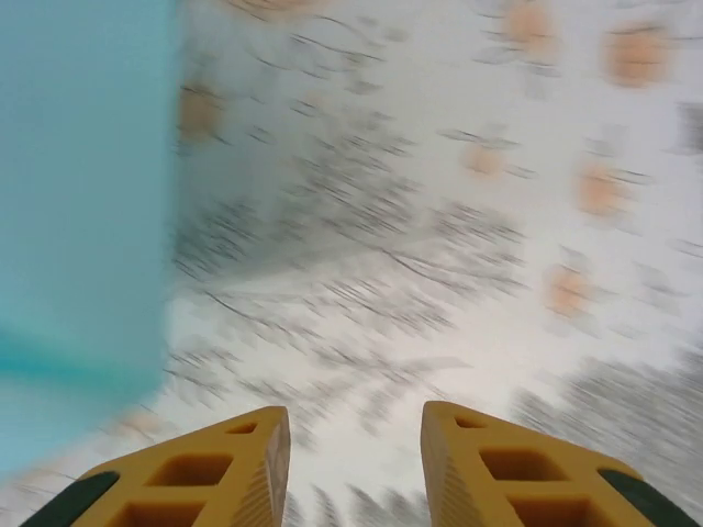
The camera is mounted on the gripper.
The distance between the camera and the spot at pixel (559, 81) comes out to 13.4 centimeters.
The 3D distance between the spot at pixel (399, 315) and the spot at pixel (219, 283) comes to 6.0 centimeters.
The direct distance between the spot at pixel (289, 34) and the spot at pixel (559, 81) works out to 8.4 centimeters.
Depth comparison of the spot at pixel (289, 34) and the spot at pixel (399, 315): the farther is the spot at pixel (399, 315).
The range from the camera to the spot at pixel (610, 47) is 13.3 centimeters.
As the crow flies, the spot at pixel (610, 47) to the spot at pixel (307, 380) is 14.5 centimeters.
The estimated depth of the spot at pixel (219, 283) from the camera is 13.9 centimeters.
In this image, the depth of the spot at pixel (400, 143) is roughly 13.4 centimeters.
